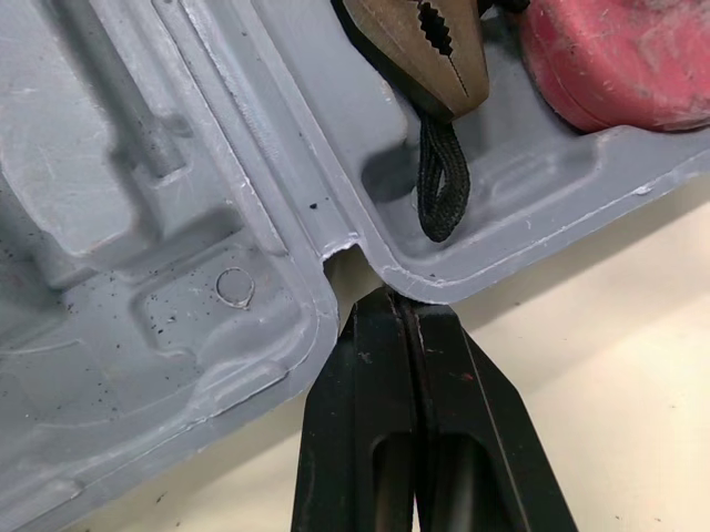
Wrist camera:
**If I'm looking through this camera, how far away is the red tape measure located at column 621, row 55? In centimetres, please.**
It's about 8.3 centimetres away.

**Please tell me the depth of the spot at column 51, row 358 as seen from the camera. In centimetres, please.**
The spot at column 51, row 358 sits about 9.0 centimetres away.

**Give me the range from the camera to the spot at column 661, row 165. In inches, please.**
Somewhere near 3.4 inches.

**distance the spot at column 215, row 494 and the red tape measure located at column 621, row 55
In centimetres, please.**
That's roughly 12.7 centimetres.

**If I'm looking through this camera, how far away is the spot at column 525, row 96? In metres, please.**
It's roughly 0.100 metres from the lens.

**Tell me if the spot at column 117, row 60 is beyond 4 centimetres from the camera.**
Yes

